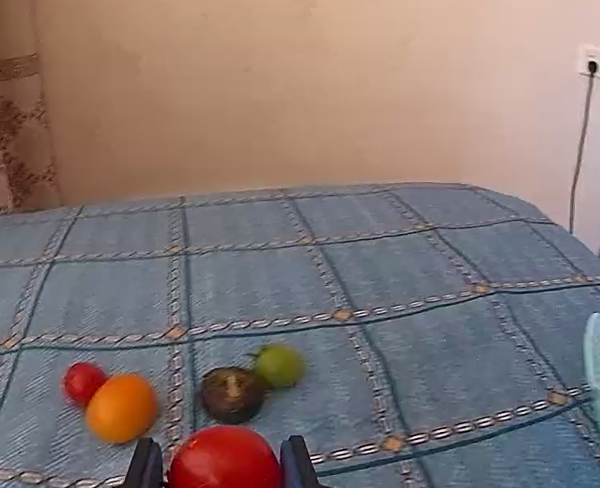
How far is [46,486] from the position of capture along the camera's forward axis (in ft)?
0.706

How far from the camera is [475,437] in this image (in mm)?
269

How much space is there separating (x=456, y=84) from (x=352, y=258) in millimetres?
974

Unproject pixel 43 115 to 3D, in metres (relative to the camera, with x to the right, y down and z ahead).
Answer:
(-0.586, -0.323, 1.042)

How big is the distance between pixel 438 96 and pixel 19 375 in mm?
1209

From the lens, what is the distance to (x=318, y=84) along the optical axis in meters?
1.188

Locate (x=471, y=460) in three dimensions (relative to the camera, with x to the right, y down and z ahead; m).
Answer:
(0.102, 0.117, 0.253)

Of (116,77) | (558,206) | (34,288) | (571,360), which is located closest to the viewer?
(571,360)

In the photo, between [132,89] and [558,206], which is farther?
[558,206]

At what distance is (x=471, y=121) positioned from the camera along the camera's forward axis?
1.291 meters

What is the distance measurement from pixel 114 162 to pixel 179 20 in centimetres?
38.7

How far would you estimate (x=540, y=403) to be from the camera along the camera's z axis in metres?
0.292

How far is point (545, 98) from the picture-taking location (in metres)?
1.292

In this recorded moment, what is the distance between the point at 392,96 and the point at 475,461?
3.624 feet

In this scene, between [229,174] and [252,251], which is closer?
[252,251]

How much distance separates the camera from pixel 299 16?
3.644 ft

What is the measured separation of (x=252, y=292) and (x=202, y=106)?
0.871 meters

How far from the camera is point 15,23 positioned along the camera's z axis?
0.918m

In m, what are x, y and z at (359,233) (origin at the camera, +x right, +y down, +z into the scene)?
(0.060, -0.012, 0.507)

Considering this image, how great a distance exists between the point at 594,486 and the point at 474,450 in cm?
8.1

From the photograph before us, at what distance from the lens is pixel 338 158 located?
1.279 meters

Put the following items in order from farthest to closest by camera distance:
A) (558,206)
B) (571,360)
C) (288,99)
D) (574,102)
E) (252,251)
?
(558,206), (574,102), (288,99), (252,251), (571,360)

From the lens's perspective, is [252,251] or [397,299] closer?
[397,299]
